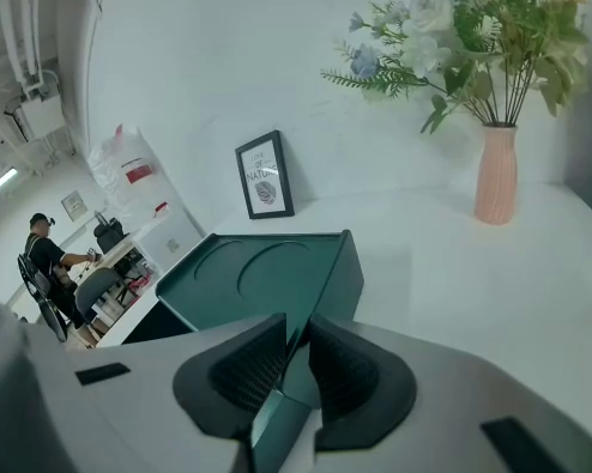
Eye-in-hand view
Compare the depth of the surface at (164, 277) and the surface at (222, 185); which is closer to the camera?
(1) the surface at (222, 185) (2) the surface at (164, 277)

(2)

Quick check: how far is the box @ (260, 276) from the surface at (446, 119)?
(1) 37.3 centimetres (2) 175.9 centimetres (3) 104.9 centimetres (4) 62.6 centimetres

(1)

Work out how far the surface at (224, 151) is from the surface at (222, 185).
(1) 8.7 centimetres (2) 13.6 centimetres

(2)

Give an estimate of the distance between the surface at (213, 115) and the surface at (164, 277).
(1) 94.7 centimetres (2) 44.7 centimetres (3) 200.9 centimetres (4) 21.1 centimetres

(2)

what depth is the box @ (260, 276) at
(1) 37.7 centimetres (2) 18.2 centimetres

(2)

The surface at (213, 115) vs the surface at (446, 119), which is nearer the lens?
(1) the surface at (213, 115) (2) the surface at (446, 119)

(2)

